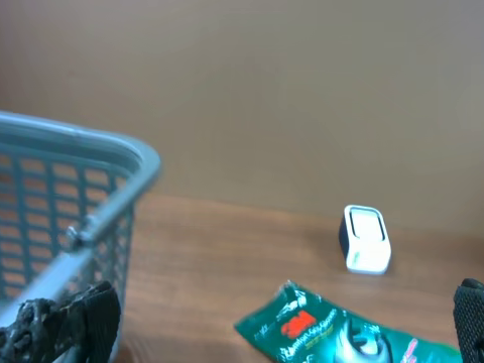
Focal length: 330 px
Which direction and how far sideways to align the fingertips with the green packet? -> My estimate is 19 mm to the right.
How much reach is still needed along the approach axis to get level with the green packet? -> Roughly 267 mm ahead of the tips.
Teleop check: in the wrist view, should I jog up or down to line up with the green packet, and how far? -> Estimate: 334 mm down.
